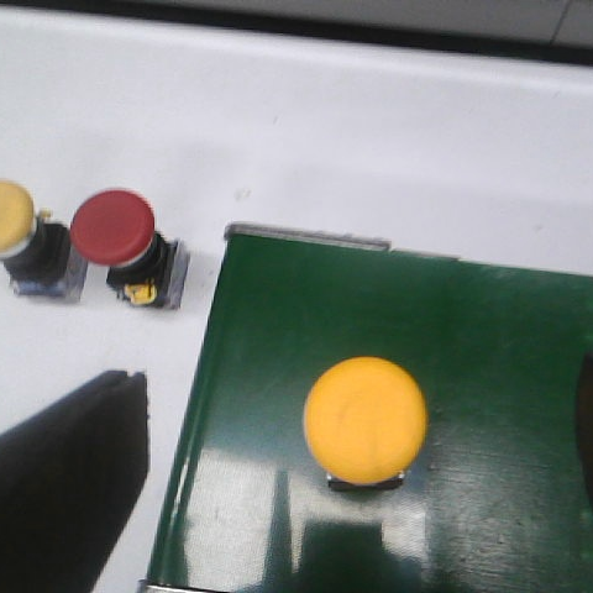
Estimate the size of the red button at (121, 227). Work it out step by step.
Real size ≈ 3.7 cm
Endpoints: (71, 227), (153, 227)
Size in the image = 153 - 71 = 82 px
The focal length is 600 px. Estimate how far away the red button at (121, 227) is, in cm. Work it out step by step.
Distance = focal length * real size / size in the image = 600 * 3.7 / 82 = 27.1 cm
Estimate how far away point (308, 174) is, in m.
0.375
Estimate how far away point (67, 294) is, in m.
0.333
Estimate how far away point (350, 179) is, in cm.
37.3
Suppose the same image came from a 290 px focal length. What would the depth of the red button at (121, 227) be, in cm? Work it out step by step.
Distance = focal length * real size / size in the image = 290 * 3.7 / 82 = 13.1 cm
